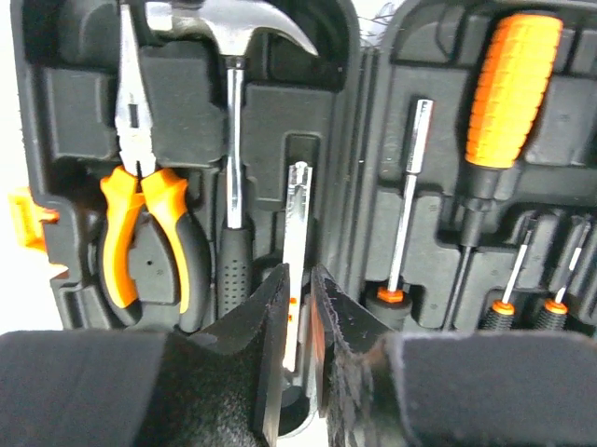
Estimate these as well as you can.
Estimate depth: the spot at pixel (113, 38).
16.6 centimetres
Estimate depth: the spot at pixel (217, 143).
16.6 centimetres
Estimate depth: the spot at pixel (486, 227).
19.2 centimetres
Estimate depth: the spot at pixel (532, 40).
14.4 centimetres
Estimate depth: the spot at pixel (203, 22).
15.0 centimetres
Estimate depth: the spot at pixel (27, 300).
23.2 centimetres
